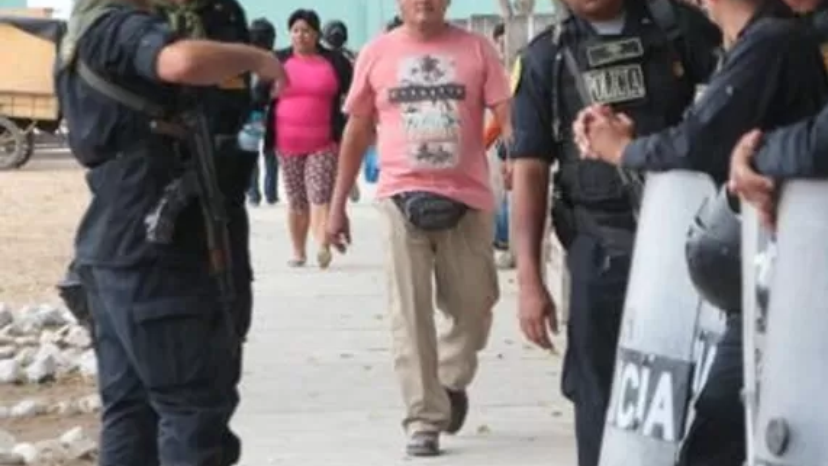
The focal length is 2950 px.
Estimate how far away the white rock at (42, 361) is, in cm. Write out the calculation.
Endpoints: (43, 344), (43, 382)
Actual size ≈ 20.4 cm
Size in the image = 382 − 344 = 38 px
Distance from the camera = focal length × actual size ÷ size in the image = 2950 × 20.4 ÷ 38 = 1583.7 cm
